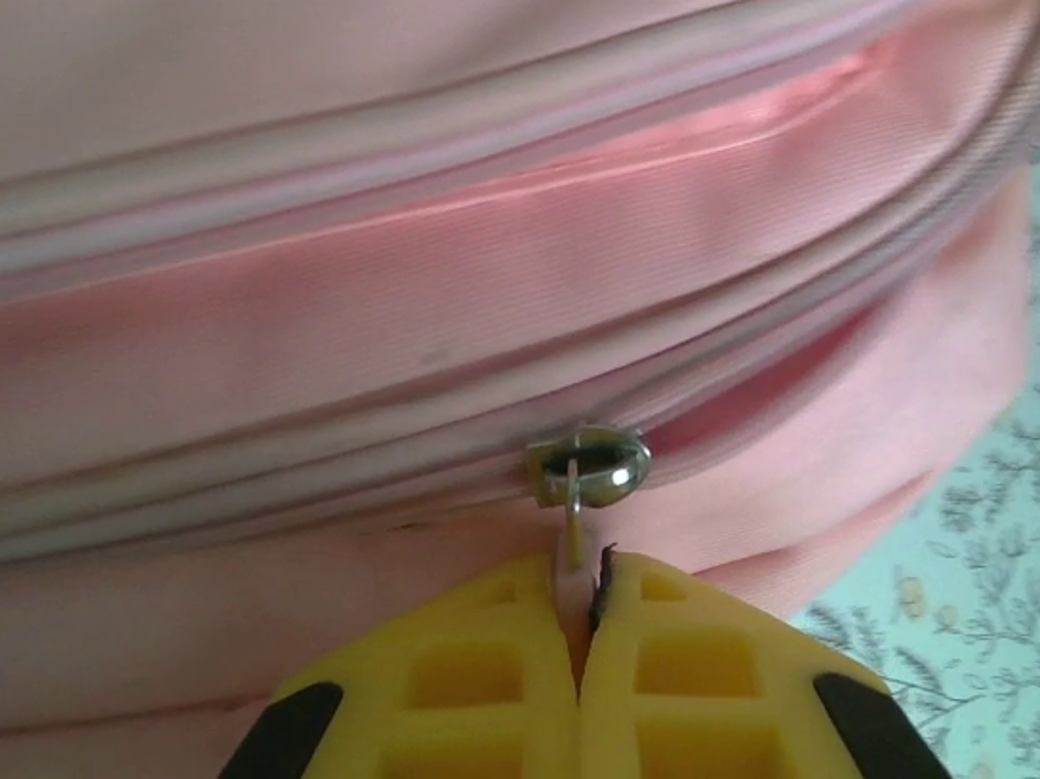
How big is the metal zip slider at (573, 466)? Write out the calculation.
Actual size ≈ 1.5 cm
Edges: (528, 466), (650, 466)
Apparent size = 650 - 528 = 122 px
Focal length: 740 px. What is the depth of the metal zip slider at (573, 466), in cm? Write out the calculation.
Distance from the camera = focal length · actual size / apparent size = 740 · 1.5 / 122 = 9.1 cm
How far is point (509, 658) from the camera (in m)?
0.070
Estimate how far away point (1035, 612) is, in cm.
28.2
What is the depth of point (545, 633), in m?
0.071
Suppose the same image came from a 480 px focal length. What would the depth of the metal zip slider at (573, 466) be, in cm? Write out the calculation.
Distance from the camera = focal length · actual size / apparent size = 480 · 1.5 / 122 = 5.9 cm
